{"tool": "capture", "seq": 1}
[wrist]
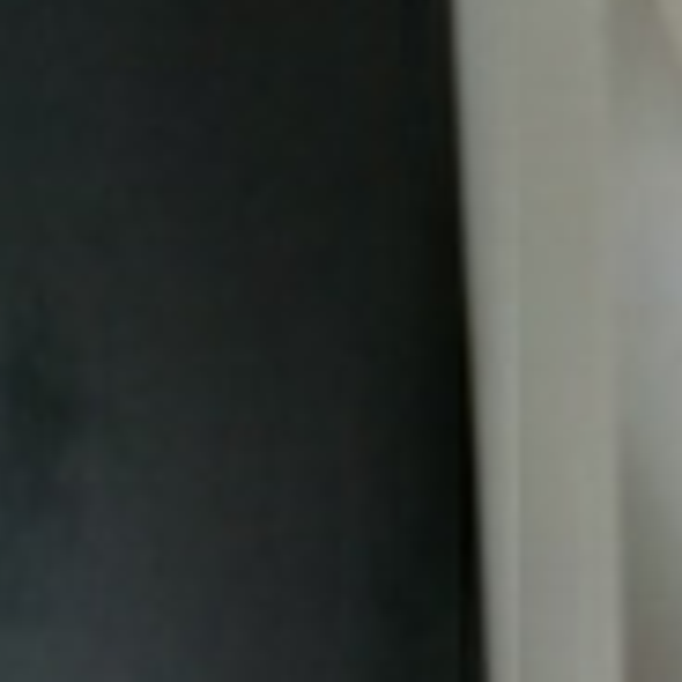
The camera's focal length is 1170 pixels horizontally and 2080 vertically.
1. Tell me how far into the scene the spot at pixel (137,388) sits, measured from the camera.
3.5 inches
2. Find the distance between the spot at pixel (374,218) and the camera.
3.4 inches
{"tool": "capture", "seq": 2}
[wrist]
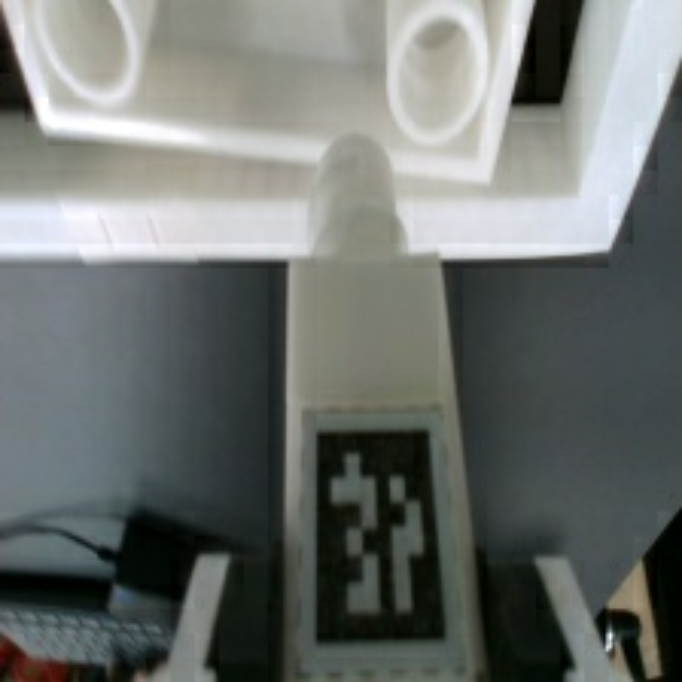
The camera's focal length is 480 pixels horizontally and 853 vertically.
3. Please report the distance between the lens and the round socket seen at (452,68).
6.8 inches
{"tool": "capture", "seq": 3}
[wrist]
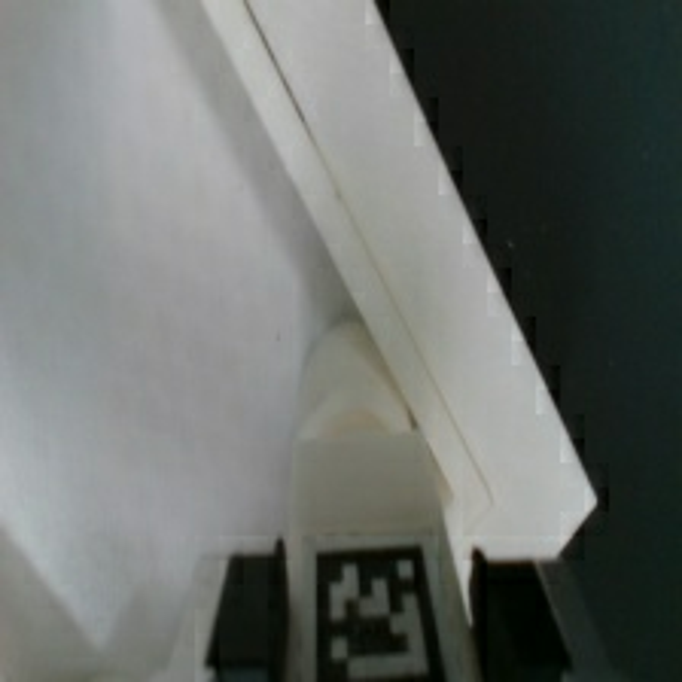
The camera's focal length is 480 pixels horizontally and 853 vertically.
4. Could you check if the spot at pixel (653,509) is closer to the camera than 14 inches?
yes
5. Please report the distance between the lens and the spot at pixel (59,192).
5.5 inches
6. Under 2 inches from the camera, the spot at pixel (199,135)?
no
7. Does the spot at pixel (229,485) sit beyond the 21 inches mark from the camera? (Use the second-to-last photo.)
no
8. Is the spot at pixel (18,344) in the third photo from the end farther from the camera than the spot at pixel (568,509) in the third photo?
no
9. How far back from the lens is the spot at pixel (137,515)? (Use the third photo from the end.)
3.6 inches
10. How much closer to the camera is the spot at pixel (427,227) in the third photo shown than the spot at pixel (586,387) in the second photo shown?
7.2 inches
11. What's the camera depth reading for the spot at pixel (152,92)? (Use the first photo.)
3.3 inches
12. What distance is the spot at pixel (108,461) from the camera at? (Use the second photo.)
14.4 inches
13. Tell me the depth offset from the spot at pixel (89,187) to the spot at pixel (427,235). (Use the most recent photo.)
-1.0 inches
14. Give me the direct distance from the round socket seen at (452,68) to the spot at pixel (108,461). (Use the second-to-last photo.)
12.2 inches
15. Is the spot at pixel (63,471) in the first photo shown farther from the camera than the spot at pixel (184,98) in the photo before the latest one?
no
